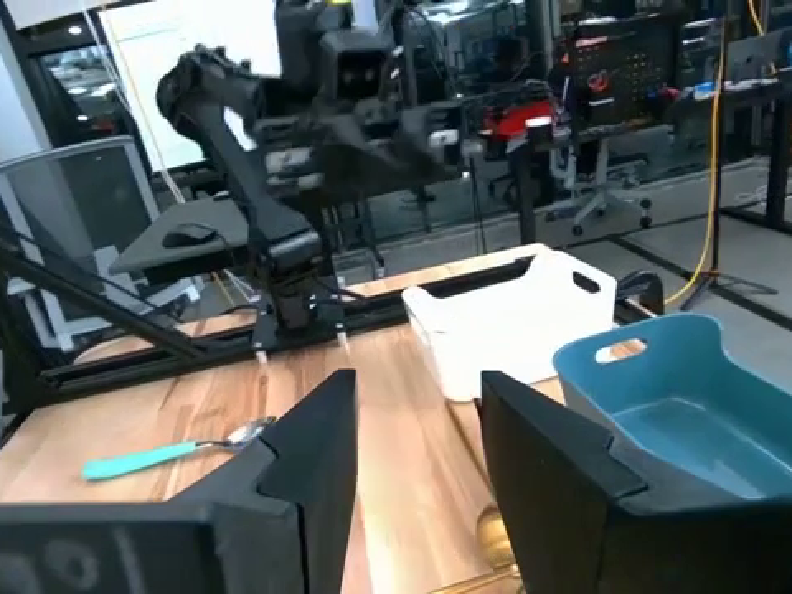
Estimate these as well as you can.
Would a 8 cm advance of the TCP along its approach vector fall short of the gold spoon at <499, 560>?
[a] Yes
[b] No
a
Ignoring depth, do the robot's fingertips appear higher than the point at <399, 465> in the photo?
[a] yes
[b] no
a
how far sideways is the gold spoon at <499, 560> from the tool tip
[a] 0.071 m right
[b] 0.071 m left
a
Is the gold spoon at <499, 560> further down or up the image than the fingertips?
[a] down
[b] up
a
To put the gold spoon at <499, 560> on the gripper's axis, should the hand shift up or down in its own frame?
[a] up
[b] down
b
